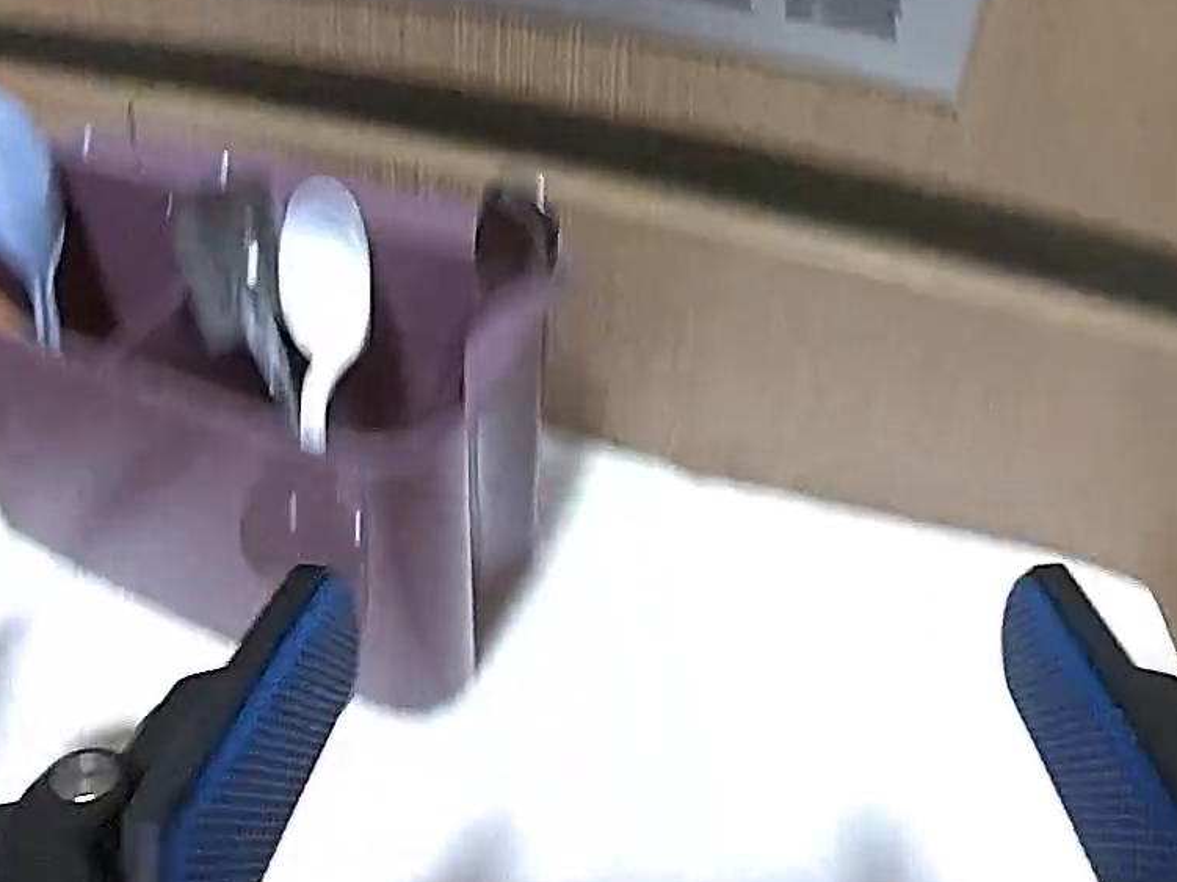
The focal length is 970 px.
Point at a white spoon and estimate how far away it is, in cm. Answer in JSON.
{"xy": [323, 270], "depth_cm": 24.2}
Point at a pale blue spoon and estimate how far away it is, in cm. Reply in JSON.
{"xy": [7, 191], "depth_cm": 23.9}
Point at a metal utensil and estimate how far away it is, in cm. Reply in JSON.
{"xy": [226, 254], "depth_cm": 23.5}
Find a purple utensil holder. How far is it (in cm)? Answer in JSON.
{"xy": [187, 442], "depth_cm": 19.2}
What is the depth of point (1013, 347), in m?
0.271
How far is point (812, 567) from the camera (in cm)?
29.9
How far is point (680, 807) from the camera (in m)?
0.227
